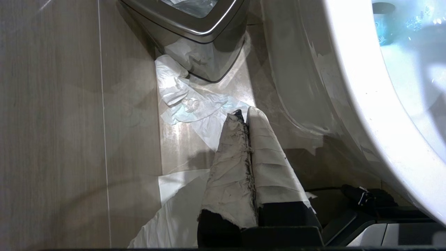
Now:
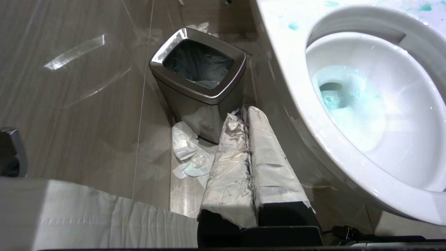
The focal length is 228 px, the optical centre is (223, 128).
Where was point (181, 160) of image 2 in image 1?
[169, 105]
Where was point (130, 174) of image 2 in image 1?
[99, 150]
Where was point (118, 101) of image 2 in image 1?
[52, 53]
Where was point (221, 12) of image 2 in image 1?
out of view
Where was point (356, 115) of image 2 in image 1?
[407, 59]
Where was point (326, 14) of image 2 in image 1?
out of view
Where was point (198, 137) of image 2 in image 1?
[189, 73]
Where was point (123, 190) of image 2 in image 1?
[91, 176]
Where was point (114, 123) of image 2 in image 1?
[51, 93]
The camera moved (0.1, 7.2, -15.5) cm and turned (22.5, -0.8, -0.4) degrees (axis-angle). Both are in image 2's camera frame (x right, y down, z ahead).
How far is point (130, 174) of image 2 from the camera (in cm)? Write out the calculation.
Match in image 1: (99, 150)
Lens distortion: small
Without the rotation = (99, 150) rotated by (-22.5, 0.8, 0.4) degrees = (87, 248)
Parallax in y = 248 - 174 = 74 px
Pixels from centre = 248 - 128 = 120 px
Depth = (focal length * move down - pixels from centre * move ahead) / parallax = (228 * 7.2 - 120 * (-15.5)) / 74 = (1641.6 - (-1860)) / 74 = 3501.6 / 74 = 47.3 cm
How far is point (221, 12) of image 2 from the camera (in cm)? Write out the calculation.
Match in image 1: out of view, so can't triangulate
Depth by eye ~ 94.3 cm
